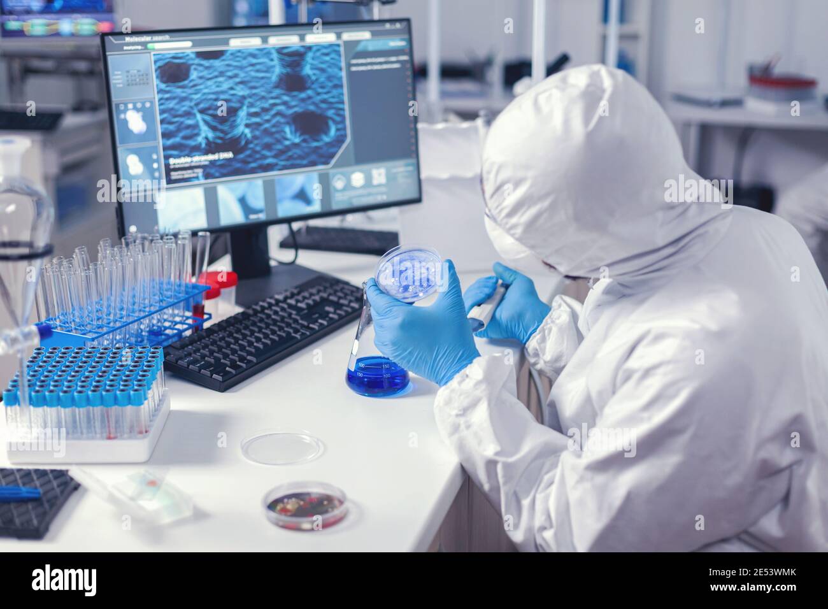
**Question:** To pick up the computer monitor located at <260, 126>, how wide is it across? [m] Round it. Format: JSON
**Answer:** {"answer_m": 0.5}

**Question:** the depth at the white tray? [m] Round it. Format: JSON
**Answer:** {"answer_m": 1.6}

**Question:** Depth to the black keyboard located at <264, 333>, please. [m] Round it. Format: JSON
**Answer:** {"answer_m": 1.9}

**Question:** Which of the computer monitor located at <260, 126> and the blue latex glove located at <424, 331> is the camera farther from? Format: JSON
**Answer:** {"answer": "computer monitor"}

